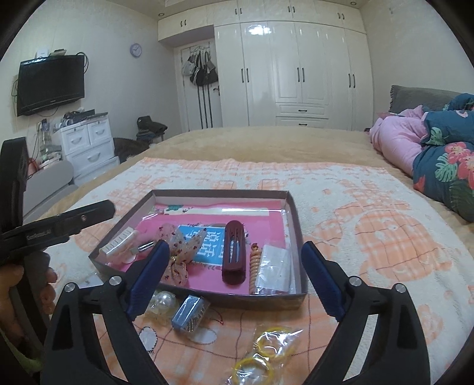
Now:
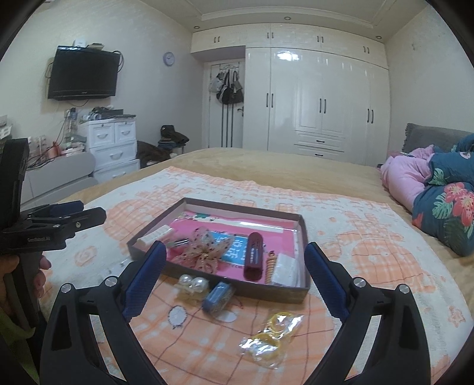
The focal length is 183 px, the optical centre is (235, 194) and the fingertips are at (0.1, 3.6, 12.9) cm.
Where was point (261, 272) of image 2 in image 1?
[244, 273]
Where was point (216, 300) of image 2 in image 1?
[184, 322]
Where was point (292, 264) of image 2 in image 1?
[282, 259]
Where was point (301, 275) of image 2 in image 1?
[295, 270]
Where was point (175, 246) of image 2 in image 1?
[140, 252]
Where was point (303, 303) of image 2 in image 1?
[300, 309]
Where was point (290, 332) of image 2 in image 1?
[285, 353]
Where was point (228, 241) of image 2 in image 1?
[198, 238]
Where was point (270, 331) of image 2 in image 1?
[260, 354]
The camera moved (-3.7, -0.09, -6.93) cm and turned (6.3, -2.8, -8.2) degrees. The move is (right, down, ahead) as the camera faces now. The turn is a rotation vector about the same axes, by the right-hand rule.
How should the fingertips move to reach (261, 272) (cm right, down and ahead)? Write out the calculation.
In image 1: (244, 273)
Lens distortion: small
With the camera's turn undone = (244, 273) rotated by (-6.3, 2.8, 8.2) degrees = (240, 299)
Disparity in y = 299 - 272 = 27 px
Pixels from centre = 299 - 194 = 105 px
Depth = (focal length * move down - pixels from centre * move ahead) / disparity = (183 * (-0.09) - 105 * (-6.93)) / 27 = (-16.47 - (-727.65)) / 27 = 711.18 / 27 = 26.3 cm
Right of the camera: about 4.0 cm
Down from the camera: about 12.1 cm
Offset = (right, down, depth) - fingertips = (4.0, 12.1, 26.3) - (0.1, 3.6, 12.9) = (3.9, 8.5, 13.4) cm
If I closed now, would that point be between the fingertips? no
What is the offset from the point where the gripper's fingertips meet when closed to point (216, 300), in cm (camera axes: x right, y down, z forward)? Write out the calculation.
In image 1: (184, 322)
Lens distortion: too large to triangulate
Depth by eye: about 19.9 cm
Right of the camera: about -2.3 cm
Down from the camera: about 13.2 cm
Offset = (right, down, depth) - fingertips = (-2.3, 13.2, 19.9) - (0.1, 3.6, 12.9) = (-2.4, 9.6, 7.0) cm
If I closed now, would that point be between the fingertips? no
